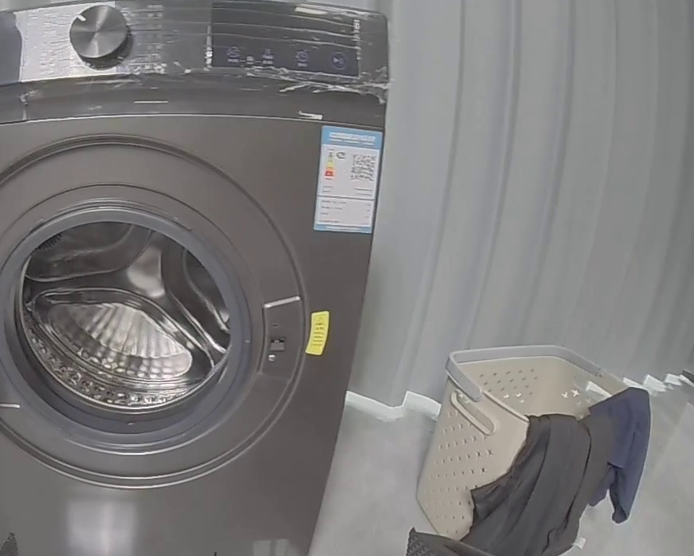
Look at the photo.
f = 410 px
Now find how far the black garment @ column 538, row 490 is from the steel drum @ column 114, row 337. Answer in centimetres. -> 78.1
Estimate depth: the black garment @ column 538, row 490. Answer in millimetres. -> 600
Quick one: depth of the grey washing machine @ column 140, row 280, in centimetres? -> 67.8
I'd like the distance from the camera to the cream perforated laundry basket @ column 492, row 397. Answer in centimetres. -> 68.5
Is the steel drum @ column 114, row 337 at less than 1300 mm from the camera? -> yes
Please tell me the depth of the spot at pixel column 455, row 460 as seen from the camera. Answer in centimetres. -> 77.1
